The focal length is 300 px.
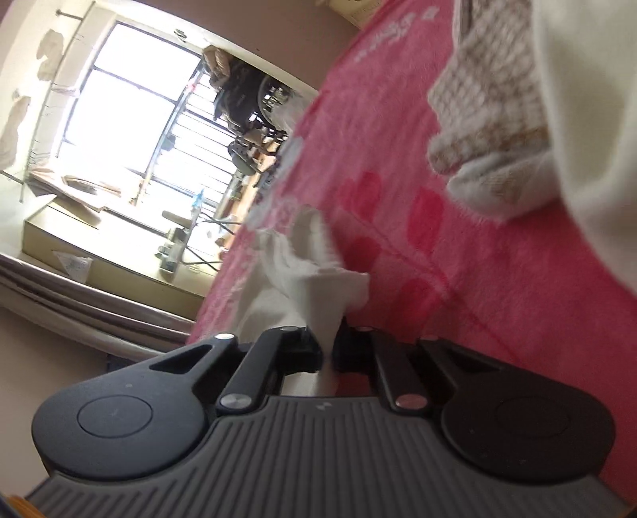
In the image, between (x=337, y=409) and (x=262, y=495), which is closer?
(x=262, y=495)

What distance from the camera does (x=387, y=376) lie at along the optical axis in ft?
0.233

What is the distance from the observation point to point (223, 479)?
39 mm

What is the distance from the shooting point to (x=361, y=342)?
0.331 ft

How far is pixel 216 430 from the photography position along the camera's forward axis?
5.1 cm

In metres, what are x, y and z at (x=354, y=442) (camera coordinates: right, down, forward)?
(0.006, 0.037, 0.050)

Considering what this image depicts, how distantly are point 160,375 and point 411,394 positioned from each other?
0.064 meters

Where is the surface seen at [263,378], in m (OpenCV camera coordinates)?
(-0.016, 0.032, 0.069)

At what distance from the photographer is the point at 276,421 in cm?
5.5

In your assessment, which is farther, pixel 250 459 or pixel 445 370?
pixel 445 370

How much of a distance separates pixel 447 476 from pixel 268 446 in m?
0.034

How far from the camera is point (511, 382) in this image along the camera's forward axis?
61mm

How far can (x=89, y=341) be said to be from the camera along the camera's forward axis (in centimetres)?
123.2

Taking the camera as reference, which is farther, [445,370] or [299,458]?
[445,370]

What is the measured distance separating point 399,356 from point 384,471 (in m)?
0.041

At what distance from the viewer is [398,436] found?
0.051m

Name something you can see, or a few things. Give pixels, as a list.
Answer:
- bright window (120, 112)
- blanket (458, 271)

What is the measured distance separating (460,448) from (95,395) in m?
0.085
